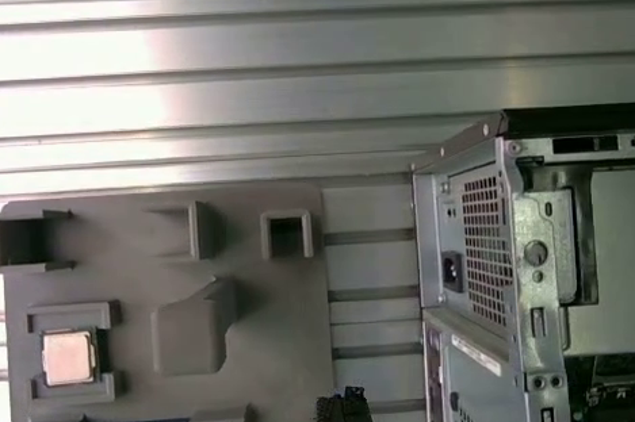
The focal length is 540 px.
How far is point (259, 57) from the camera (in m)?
0.378
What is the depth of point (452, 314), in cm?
33.0
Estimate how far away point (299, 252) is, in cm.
36.3
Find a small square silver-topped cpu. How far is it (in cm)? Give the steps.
Position in the image: (69, 349)
Edge pixels: (66, 332), (70, 383)
Size in pixels = √((70 − 66)² + (383 − 332)²) = 51 px
Real size ≈ 3.3 cm
Depth = focal length × real size ÷ size in pixels = 540 × 3.3 ÷ 51 = 34.9 cm
